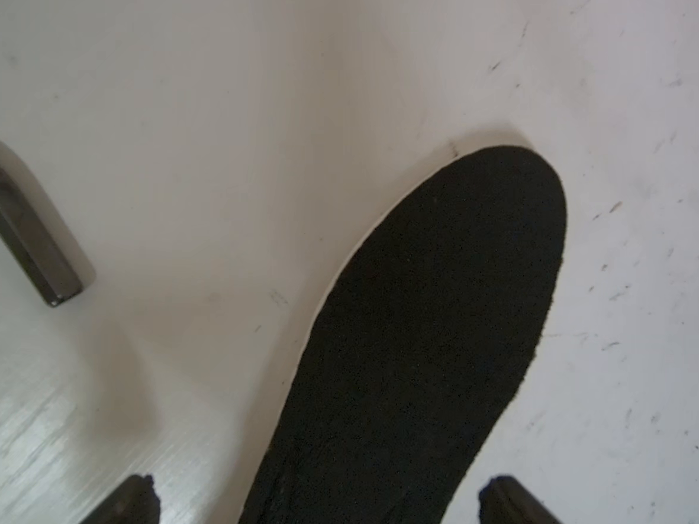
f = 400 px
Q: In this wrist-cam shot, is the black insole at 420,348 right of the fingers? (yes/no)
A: Yes
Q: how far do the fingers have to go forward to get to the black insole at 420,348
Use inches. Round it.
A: 2 in
